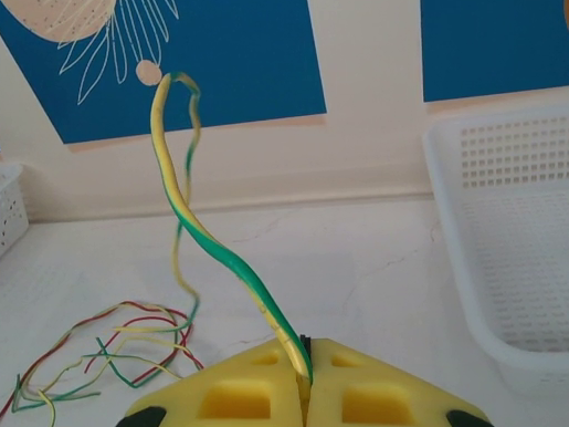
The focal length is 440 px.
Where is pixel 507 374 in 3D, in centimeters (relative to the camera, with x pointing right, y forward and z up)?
(17.9, 34.3, -12.9)

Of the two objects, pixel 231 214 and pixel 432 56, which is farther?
pixel 231 214

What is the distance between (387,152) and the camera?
59.0cm

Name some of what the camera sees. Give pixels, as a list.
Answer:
- yellow-green wire (230, 262)

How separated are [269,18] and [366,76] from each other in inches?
5.36

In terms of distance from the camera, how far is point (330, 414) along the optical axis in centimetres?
6.4

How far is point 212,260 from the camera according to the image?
1.904ft

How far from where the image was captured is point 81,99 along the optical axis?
62.2cm

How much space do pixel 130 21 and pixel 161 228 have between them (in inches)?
11.44

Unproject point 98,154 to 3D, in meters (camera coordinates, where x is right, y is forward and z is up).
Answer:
(-0.288, 0.679, 0.092)

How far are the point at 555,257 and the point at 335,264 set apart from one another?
239mm

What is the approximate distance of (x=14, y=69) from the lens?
2.002 feet

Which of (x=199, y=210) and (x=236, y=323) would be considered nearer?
(x=236, y=323)

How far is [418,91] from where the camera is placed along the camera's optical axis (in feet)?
1.736

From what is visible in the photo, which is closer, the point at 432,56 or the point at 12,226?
the point at 432,56

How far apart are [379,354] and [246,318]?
153 millimetres

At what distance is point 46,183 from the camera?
738mm

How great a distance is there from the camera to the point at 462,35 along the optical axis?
18.90 inches
